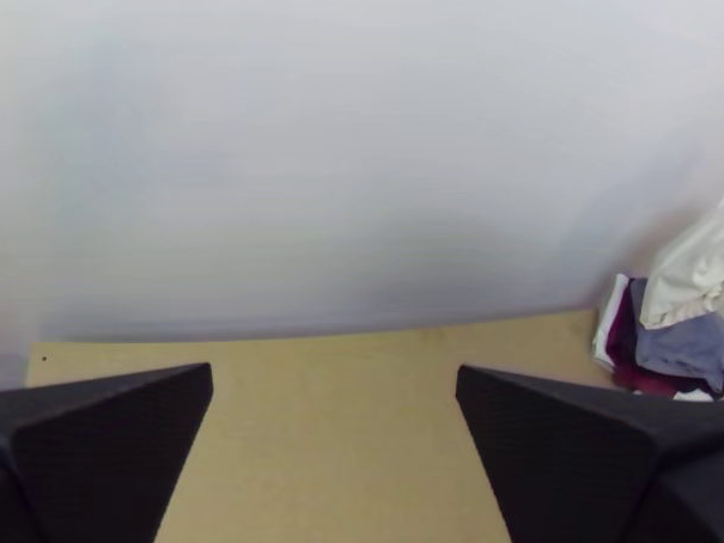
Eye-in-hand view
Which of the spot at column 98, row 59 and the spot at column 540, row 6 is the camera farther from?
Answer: the spot at column 540, row 6
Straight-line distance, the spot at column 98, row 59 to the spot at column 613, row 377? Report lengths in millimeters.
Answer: 873 millimeters
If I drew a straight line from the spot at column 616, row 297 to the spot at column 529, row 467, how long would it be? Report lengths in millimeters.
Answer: 752 millimeters
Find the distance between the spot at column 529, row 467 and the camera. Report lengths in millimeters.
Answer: 72 millimeters
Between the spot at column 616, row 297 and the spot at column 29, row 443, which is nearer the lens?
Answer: the spot at column 29, row 443
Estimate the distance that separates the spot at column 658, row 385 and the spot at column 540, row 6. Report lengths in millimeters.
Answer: 619 millimeters
